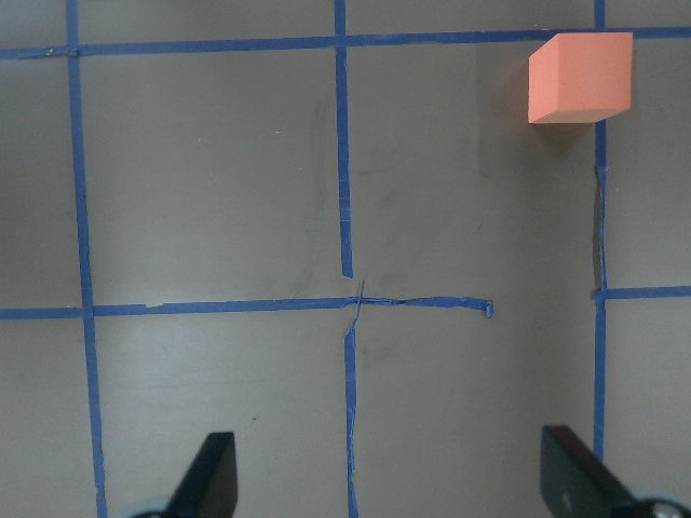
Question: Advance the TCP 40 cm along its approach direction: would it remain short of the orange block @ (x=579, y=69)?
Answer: nope

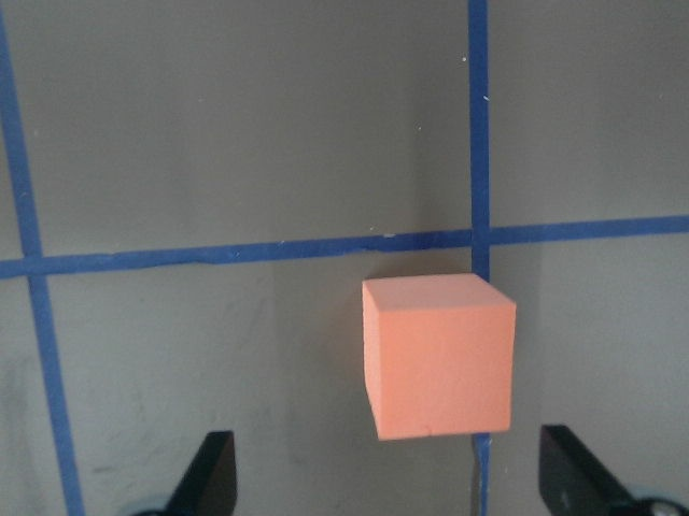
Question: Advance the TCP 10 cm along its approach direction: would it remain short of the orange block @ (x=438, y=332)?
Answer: nope

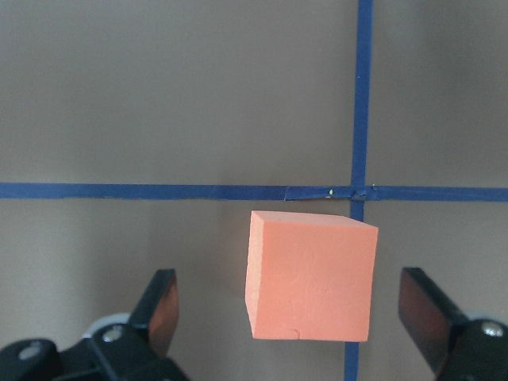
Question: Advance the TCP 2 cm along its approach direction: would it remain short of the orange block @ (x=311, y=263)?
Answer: yep

